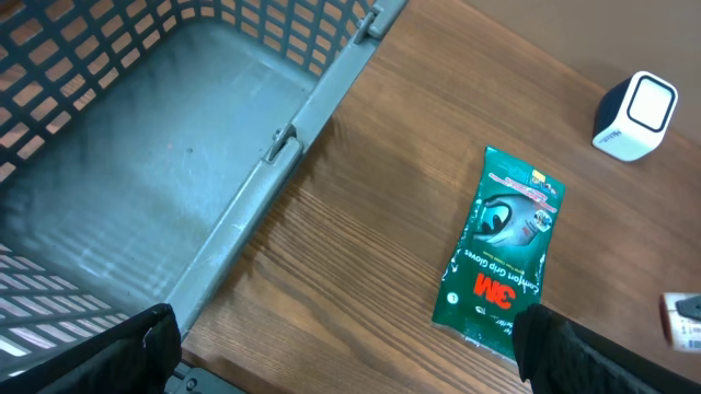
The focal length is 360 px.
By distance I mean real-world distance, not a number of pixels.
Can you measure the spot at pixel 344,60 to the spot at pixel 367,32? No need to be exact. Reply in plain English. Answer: The distance of the spot at pixel 344,60 from the spot at pixel 367,32 is about 1in.
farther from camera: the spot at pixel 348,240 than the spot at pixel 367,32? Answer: yep
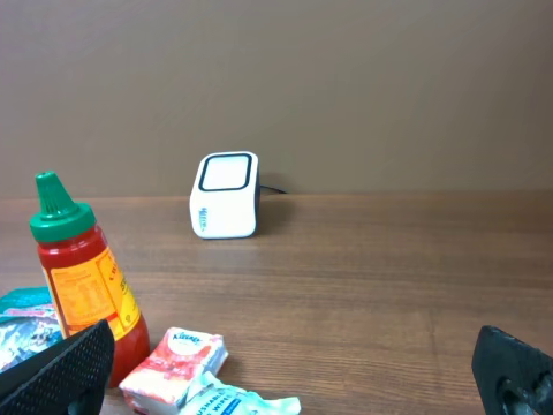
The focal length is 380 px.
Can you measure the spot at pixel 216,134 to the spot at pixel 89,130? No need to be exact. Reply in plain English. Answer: The distance of the spot at pixel 216,134 from the spot at pixel 89,130 is about 9in.
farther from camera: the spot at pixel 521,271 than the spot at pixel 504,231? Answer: nope
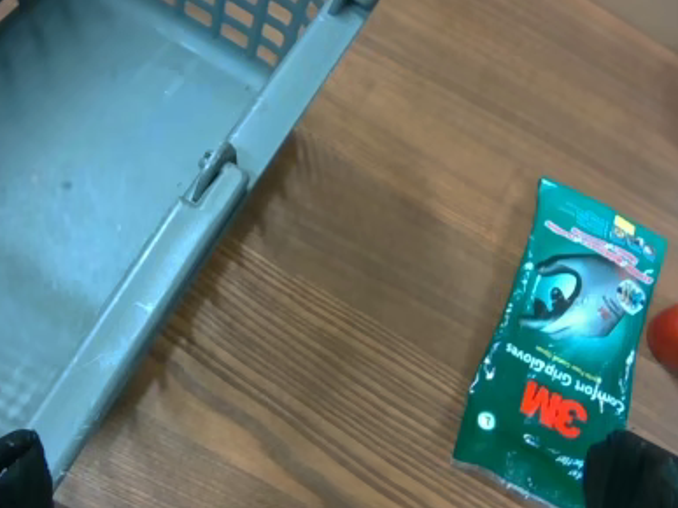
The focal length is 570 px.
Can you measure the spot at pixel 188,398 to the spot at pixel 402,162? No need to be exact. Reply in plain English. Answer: The distance of the spot at pixel 188,398 from the spot at pixel 402,162 is about 11in.
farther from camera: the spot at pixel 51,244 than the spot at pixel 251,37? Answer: nope
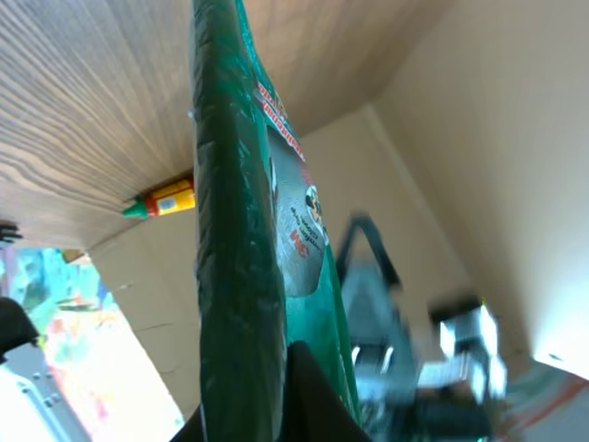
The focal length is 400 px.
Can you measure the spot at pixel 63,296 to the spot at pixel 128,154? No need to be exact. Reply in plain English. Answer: The distance of the spot at pixel 63,296 from the spot at pixel 128,154 is about 72in.
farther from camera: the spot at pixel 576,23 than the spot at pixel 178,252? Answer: nope
